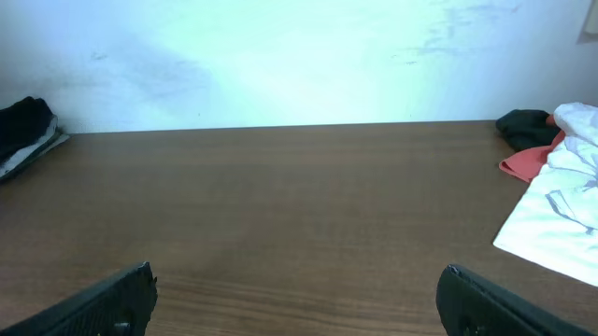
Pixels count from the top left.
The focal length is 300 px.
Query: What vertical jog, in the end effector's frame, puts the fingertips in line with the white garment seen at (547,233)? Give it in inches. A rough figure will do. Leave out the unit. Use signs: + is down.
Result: 5
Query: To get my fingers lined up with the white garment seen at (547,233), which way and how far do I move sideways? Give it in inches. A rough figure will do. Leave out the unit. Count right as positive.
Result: 11
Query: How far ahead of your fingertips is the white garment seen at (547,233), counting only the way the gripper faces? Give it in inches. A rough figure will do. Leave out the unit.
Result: 8
